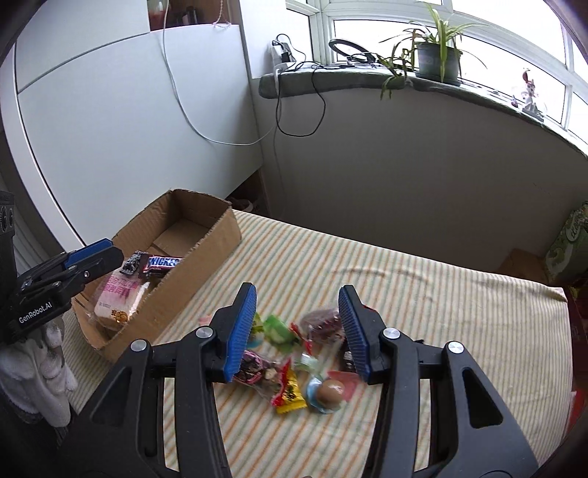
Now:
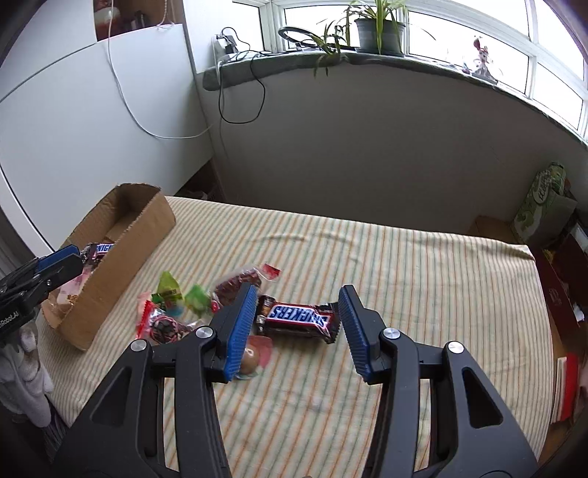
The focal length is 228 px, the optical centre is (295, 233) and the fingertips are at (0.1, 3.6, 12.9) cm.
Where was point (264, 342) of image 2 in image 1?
[350, 377]
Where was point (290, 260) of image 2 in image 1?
[372, 296]
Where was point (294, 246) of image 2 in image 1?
[375, 281]
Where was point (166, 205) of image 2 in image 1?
[235, 222]
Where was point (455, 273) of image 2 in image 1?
[506, 314]
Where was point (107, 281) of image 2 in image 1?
[166, 301]
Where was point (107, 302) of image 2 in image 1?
[162, 323]
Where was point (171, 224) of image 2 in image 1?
[237, 242]
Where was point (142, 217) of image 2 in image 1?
[211, 234]
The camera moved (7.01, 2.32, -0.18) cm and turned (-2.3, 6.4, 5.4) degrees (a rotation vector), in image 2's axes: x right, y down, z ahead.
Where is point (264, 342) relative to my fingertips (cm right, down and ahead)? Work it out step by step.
Same point in image 1: (350, 377)
Lens distortion: too large to triangulate
Estimated depth ≈ 18.3 cm
Right of the camera ≈ -2.8 cm
Down from the camera ≈ 9.6 cm
Offset = (right, down, depth) - fingertips = (-2.8, 9.6, 18.3) - (0.1, 3.6, 12.9) = (-2.9, 6.0, 5.4) cm
Would closing now pinch that exact spot? no
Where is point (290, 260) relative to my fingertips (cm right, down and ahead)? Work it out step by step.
Same point in image 1: (372, 296)
Lens distortion: too large to triangulate
Estimated depth ≈ 25.0 cm
Right of the camera = (x - centre x) * depth / focal length = (290 - 295) * 25.0 / 228 = -0.5 cm
Down from the camera = (y - centre y) * depth / focal length = (260 - 233) * 25.0 / 228 = 3.0 cm
Offset = (right, down, depth) - fingertips = (-0.5, 3.0, 25.0) - (0.1, 3.6, 12.9) = (-0.6, -0.6, 12.1) cm
Would closing now pinch that exact spot? no
